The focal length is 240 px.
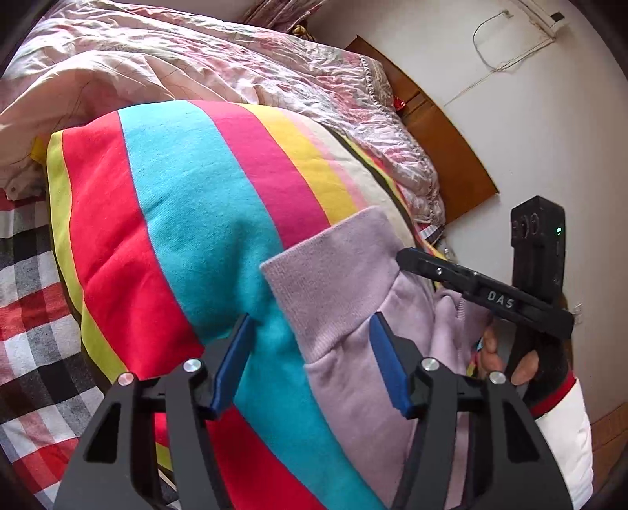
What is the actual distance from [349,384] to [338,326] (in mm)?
37

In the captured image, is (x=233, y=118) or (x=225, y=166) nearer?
(x=225, y=166)

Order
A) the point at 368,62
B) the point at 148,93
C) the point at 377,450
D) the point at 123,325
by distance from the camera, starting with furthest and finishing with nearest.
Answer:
the point at 368,62 → the point at 148,93 → the point at 377,450 → the point at 123,325

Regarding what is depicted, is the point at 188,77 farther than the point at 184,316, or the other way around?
the point at 188,77

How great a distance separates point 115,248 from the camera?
96 millimetres

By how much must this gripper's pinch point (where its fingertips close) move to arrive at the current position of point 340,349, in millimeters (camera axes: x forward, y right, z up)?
(9, 17, -20)

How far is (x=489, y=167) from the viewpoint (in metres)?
1.15

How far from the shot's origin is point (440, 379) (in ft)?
0.22

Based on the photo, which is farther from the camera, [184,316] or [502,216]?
[502,216]

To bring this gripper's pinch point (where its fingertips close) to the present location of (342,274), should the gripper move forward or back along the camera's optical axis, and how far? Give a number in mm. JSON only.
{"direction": "forward", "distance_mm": 31}

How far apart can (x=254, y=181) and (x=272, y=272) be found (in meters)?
0.06

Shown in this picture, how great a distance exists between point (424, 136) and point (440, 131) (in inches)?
4.52

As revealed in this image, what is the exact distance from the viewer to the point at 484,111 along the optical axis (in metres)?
1.03

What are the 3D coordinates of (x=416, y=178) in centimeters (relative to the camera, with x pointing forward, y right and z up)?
(103.8, 49.8, 38.2)

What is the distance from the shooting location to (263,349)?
118 mm

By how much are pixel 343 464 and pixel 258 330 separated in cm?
10.1

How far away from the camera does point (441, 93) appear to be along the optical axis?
3.782ft

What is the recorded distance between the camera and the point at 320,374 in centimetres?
12.5

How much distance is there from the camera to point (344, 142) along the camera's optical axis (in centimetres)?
29.5

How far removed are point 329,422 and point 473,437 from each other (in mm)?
86

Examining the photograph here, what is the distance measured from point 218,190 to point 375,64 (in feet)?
5.34

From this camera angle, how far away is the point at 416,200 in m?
1.04

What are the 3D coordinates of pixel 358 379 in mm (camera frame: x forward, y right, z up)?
(134, 28, -74)

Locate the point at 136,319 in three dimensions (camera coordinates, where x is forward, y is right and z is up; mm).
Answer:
(93, -85, -29)

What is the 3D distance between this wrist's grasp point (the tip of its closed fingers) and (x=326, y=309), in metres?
0.02

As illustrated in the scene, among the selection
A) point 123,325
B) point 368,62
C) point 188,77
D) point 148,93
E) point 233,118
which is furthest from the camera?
point 368,62

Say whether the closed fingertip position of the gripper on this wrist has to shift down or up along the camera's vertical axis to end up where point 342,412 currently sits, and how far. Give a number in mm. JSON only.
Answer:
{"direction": "down", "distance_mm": 55}
